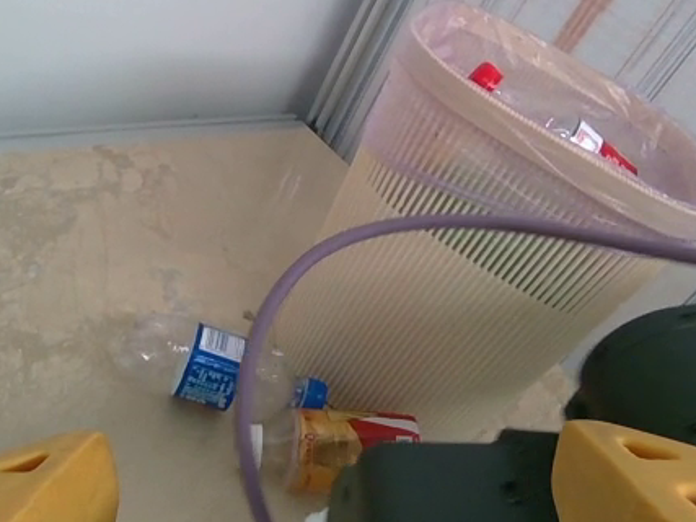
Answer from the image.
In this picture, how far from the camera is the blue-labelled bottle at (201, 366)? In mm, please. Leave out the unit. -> 453
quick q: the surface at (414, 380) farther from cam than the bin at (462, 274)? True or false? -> True.
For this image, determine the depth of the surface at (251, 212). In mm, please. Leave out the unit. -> 708
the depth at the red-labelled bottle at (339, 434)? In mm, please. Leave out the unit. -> 456
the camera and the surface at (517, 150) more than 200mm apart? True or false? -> True.
